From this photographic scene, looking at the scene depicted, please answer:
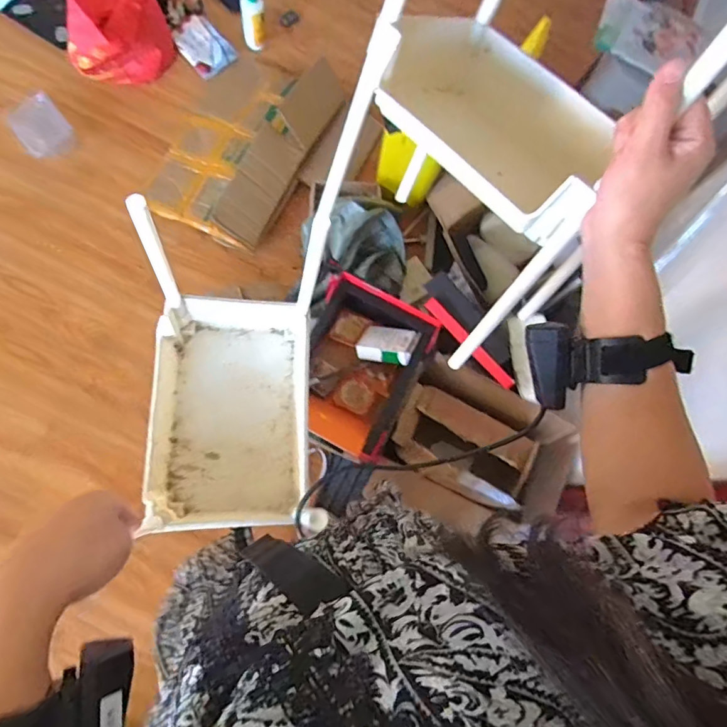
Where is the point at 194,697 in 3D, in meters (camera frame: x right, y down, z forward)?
(-0.112, 0.221, 0.321)

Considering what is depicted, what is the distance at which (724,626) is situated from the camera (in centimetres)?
18.0

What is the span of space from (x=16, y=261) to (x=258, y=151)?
0.81 meters

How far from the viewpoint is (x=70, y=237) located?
4.999ft

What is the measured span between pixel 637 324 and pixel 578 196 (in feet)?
0.40

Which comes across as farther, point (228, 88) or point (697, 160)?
point (228, 88)

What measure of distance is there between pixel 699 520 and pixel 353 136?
0.50m

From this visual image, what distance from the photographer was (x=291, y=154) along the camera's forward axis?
1563 mm

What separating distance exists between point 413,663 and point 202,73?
6.533 ft

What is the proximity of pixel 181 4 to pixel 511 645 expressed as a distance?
222.7 centimetres

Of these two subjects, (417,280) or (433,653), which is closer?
(433,653)

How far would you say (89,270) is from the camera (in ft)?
4.96

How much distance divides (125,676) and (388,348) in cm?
95.6

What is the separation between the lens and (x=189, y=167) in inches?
62.22

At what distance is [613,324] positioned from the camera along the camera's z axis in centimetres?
37.3

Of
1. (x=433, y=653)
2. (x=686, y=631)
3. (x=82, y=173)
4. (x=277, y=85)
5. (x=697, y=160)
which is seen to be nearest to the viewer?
(x=686, y=631)

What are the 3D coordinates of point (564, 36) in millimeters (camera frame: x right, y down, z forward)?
(741, -1206, 1785)

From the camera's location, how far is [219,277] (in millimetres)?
1581

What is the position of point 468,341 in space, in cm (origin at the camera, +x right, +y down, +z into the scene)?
(12.3, -2.6, 57.2)

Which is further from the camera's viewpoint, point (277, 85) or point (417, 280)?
point (277, 85)

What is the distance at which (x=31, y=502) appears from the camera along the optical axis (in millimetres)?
1308

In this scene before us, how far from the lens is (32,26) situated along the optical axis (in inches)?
67.59

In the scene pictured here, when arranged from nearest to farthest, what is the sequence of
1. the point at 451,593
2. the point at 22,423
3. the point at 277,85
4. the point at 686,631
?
the point at 686,631
the point at 451,593
the point at 22,423
the point at 277,85
